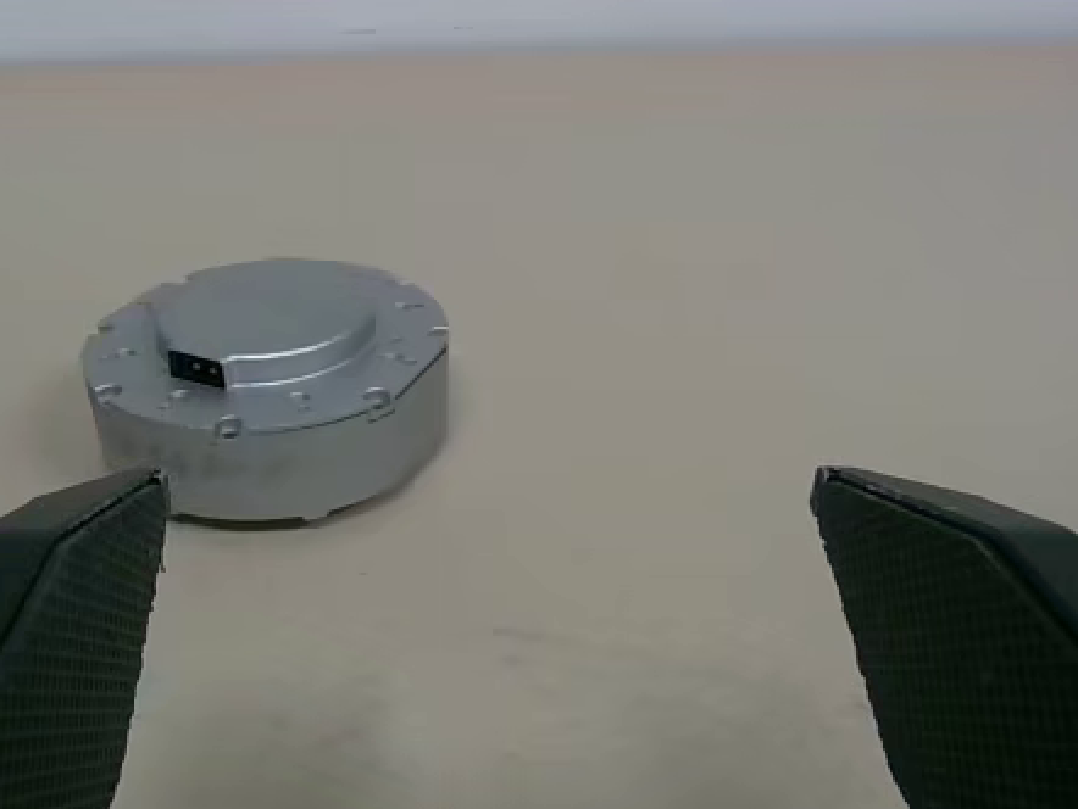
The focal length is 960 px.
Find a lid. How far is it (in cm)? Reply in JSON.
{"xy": [271, 378], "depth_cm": 21.7}
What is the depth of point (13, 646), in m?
0.06
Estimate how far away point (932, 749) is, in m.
0.08
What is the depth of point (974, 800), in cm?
7.3
